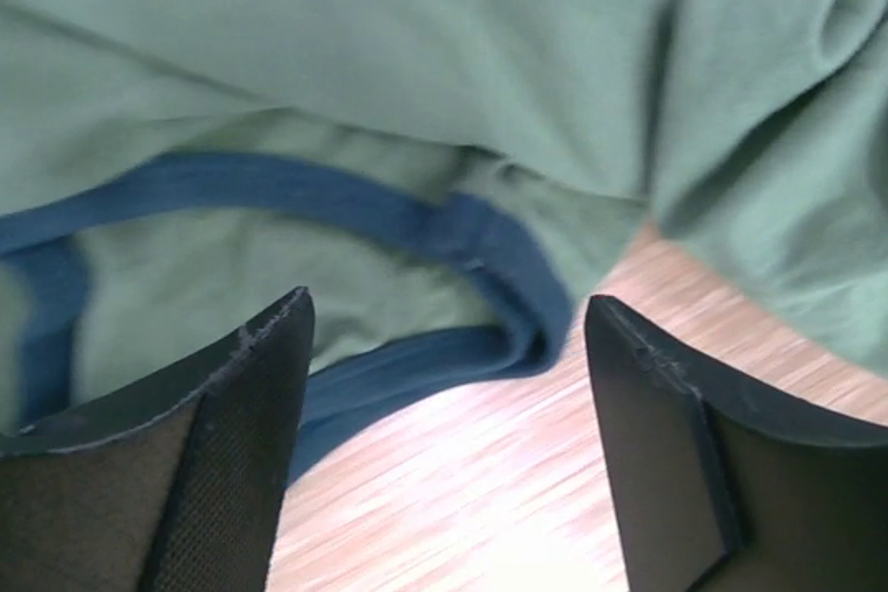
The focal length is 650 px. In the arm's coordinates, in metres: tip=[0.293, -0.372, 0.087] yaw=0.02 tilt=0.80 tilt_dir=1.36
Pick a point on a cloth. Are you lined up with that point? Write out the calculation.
Cloth: pixel (398, 71)
Spot straight below the gripper: (409, 257)
Error right in the image ≈ -0.003 m
Error up in the image ≈ 0.060 m
Image right, in the arm's axes = (cos(yaw), sin(yaw)) = (cos(0.02), sin(0.02)) = (1.000, 0.020)
Image up, in the arm's axes = (-sin(yaw), cos(yaw)) = (-0.020, 1.000)
Move = error right × image right + error up × image up = -0.003 × (1.000, 0.020) + 0.060 × (-0.020, 1.000) = (-0.004, 0.060) m
New position = tip + move = (0.293, -0.372) + (-0.004, 0.060) = (0.289, -0.312) m
Distance to move = √((-0.004)² + 0.060²) = 0.060 m
Lined up (within 0.02 m)? 0.060 ≥ 0.02, so no
